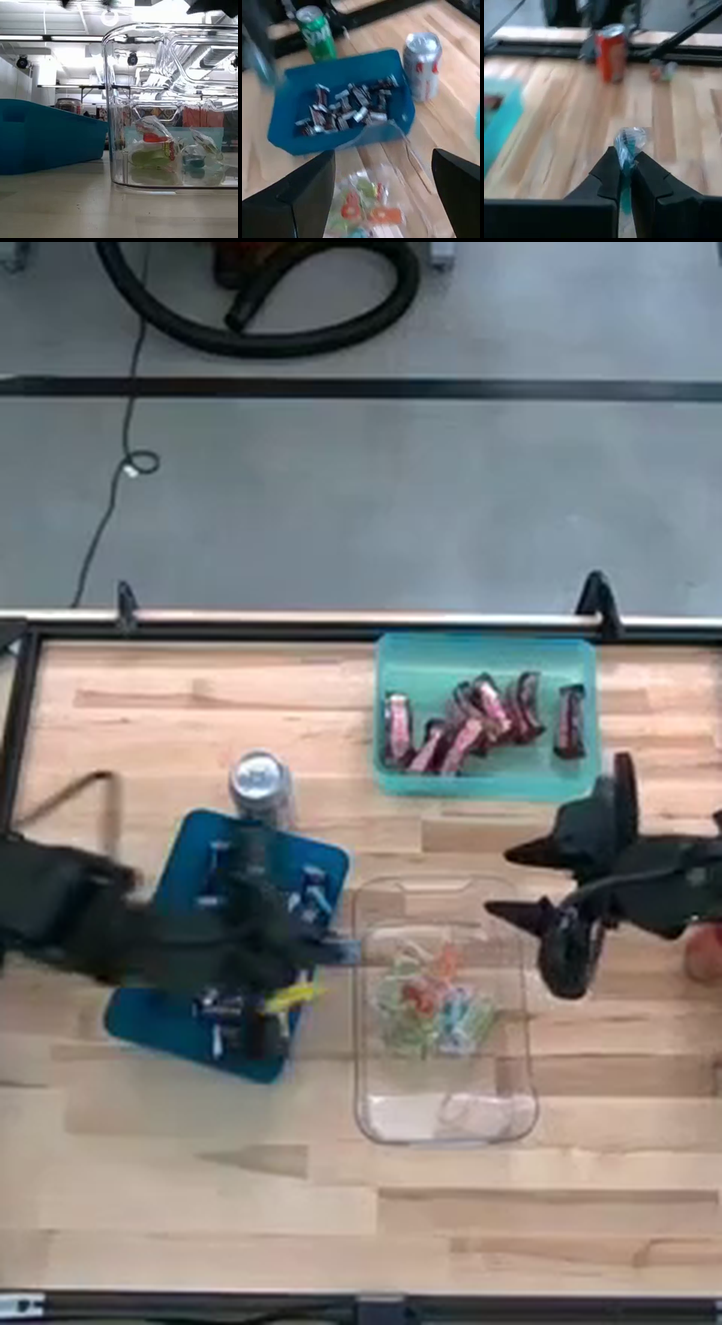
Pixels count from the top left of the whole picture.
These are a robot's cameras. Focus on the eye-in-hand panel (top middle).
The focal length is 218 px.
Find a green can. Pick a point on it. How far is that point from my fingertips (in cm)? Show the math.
Where the fingertips would meet: at (387, 157), depth ≈ 10.9 cm
Green can: at (312, 25), depth ≈ 46.3 cm
Forward = object depth − fingertip depth = 46.3 − 10.9 = 35.4 cm
Right of the fingertips ≈ -12.5 cm
Down from the fingertips ≈ -22.3 cm
Straight-line distance = √(forward² + right² + down²) = √(35.4² + (-12.5)² + (-22.3)²) = 43.7 cm
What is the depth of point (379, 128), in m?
0.356
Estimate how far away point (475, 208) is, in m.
0.071
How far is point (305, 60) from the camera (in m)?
0.580
